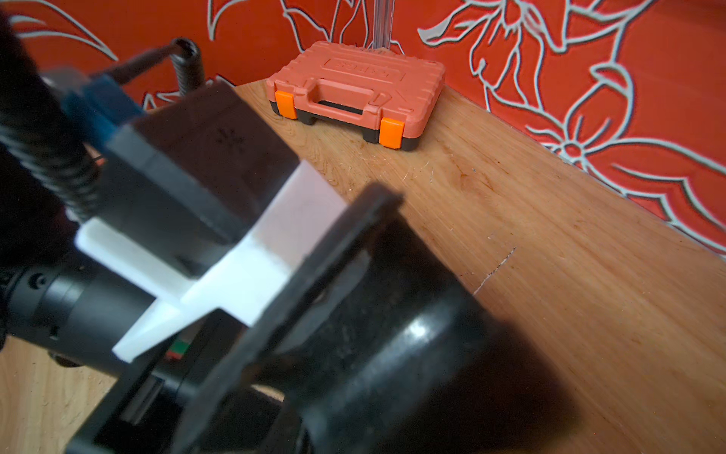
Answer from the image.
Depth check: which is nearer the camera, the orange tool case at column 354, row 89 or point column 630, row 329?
point column 630, row 329

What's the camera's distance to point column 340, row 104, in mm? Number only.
427

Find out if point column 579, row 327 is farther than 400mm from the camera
Nope.

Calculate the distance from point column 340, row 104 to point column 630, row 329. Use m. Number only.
0.44

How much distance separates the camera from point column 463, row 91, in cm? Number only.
54

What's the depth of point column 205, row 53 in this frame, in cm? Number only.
51

